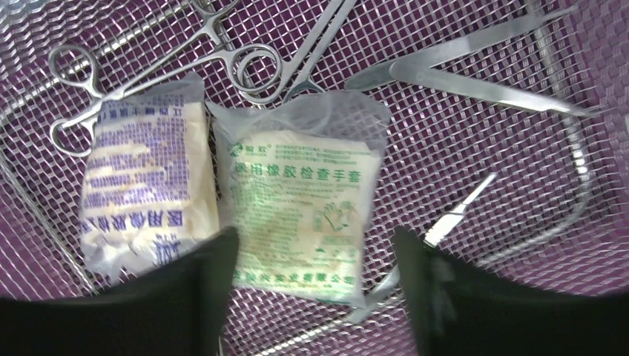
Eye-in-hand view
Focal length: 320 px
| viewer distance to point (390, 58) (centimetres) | 17.3 |
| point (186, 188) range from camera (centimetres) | 14.9 |
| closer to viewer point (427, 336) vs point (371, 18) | point (427, 336) |
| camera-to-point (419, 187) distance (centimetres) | 18.9 |
